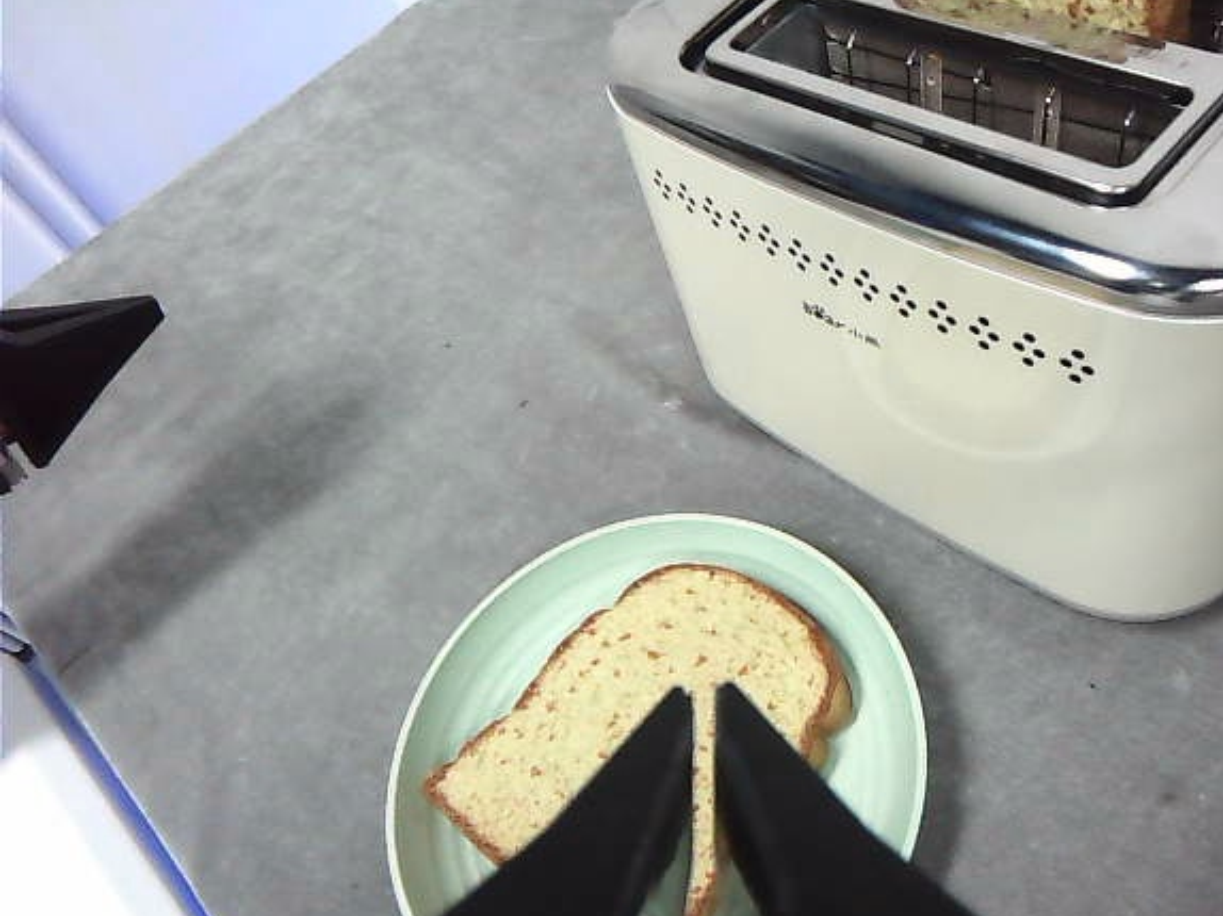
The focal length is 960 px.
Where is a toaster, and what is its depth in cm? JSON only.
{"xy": [1030, 273], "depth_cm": 24.0}
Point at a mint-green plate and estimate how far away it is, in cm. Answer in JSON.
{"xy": [476, 678], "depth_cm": 39.6}
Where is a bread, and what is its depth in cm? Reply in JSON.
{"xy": [693, 625], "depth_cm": 36.9}
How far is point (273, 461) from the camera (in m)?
0.516
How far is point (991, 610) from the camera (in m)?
0.374
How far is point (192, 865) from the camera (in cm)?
39.1
